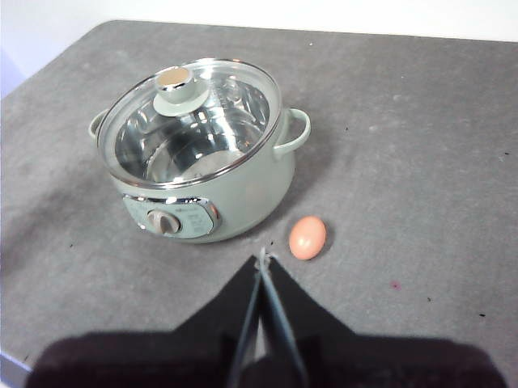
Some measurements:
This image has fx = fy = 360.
1. To bring the shiny steel pot bowl near x=197, y=153 to the egg, is the motion to the right or to the left in the image?
1. left
2. right
2
2. Hey, in this wrist-cam shot, is the shiny steel pot bowl near x=197, y=153 down or up from the egg?
1. up
2. down
1
3. The lid doesn't move. Which way, right or left, does the egg need to travel in the image to reach it?
1. right
2. left
2
4. With a forward move of 50 cm, do the fingertips end up short of where they'd be level with the egg?
1. Yes
2. No
2
